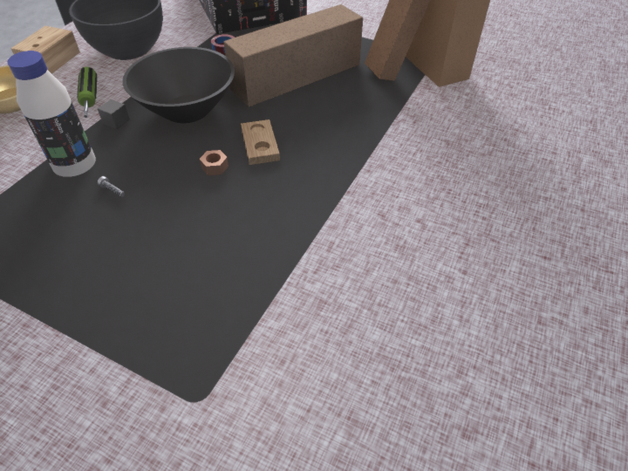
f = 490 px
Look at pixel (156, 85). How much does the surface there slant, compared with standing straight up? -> around 39 deg
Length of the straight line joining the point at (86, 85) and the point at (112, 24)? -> around 3.5 inches
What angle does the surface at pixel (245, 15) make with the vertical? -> around 0 deg
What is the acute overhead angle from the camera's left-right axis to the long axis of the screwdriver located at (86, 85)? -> around 75 deg
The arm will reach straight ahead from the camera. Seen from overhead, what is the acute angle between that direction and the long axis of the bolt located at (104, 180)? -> around 53 deg
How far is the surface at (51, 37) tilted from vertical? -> around 90 deg
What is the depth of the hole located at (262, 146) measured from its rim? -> around 0.3 inches
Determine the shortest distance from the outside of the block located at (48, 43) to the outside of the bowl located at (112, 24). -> around 0.5 inches
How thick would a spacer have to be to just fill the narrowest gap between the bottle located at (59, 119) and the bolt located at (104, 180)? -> around 1.3 inches
